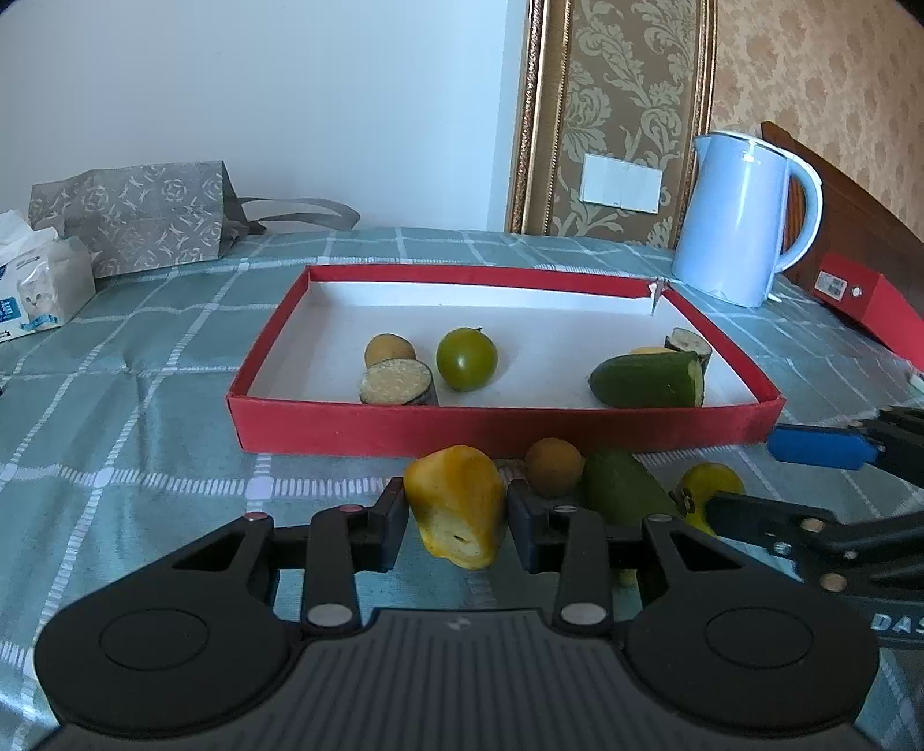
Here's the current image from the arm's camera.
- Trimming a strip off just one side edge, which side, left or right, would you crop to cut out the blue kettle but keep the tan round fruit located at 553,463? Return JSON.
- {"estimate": "right"}
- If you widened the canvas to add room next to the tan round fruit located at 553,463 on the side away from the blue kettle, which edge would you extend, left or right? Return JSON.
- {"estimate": "left"}
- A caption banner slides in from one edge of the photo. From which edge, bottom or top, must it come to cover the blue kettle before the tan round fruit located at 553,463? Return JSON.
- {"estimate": "top"}
